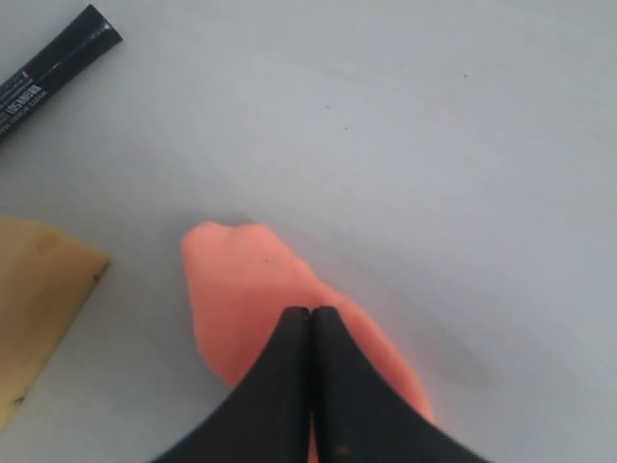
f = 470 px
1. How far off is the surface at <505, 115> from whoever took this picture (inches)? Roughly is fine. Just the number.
6
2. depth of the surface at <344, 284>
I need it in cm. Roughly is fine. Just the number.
15
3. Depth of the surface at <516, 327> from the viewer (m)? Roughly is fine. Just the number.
0.13
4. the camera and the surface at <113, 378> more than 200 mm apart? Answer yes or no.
no
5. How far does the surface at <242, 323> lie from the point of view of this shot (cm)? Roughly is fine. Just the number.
14
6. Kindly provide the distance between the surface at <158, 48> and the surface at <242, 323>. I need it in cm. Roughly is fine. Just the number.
13
